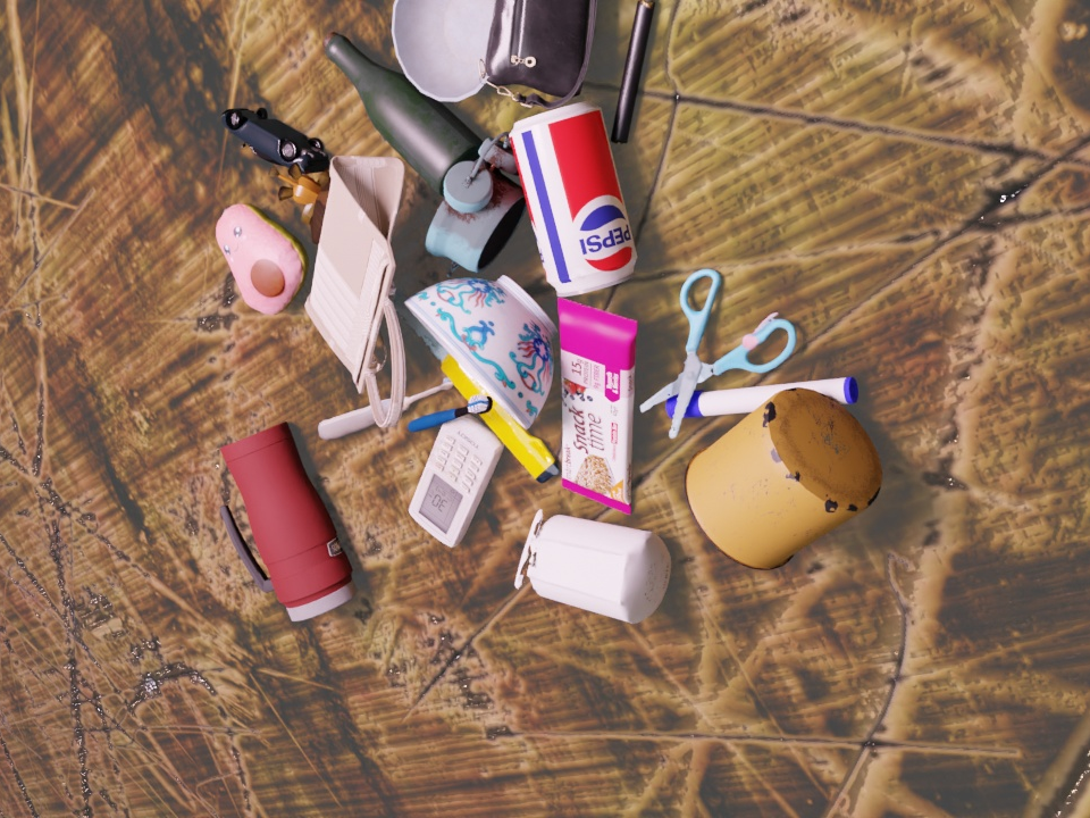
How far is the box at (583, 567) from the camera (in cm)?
88.5
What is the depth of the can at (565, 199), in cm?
78.1
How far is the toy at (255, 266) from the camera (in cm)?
102.3
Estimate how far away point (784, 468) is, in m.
0.69
